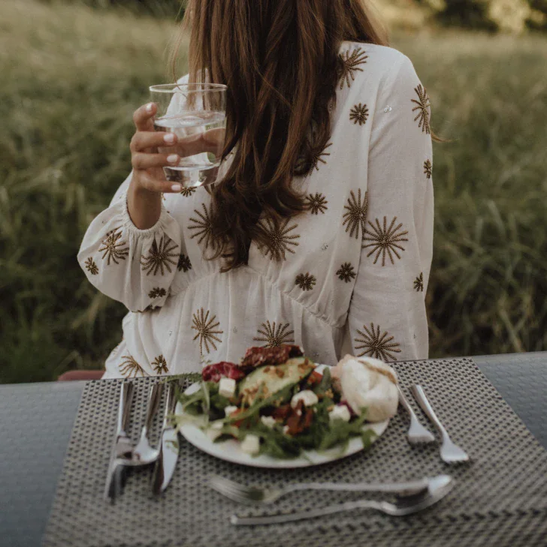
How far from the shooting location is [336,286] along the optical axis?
1342mm

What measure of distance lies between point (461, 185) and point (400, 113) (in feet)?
6.08

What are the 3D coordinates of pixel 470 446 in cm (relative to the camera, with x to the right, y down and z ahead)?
(26, 23, 83)

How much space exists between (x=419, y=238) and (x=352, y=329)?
245 millimetres

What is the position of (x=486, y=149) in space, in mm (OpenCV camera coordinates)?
(1114, -648, 3340)

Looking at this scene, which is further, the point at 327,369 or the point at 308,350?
the point at 308,350

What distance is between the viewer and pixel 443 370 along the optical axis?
1040 millimetres

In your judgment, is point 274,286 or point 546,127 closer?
point 274,286

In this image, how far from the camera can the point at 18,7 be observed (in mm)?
4867

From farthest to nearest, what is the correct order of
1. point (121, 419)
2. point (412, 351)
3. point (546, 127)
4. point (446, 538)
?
1. point (546, 127)
2. point (412, 351)
3. point (121, 419)
4. point (446, 538)

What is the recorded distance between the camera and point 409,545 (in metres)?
0.67

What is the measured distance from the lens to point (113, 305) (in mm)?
2689

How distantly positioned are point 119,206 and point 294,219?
36 cm

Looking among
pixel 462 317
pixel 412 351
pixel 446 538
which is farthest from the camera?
pixel 462 317

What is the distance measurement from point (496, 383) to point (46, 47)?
389 centimetres

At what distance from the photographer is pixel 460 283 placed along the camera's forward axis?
2539mm

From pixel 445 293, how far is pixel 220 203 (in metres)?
1.53

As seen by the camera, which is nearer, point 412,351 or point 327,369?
point 327,369

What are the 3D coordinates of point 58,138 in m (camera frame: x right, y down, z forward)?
(-1.06, -0.67, 3.15)

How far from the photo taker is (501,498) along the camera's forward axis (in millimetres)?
725

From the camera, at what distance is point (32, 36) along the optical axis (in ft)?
14.3

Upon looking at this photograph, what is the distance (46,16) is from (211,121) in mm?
4413

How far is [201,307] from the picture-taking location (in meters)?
1.36
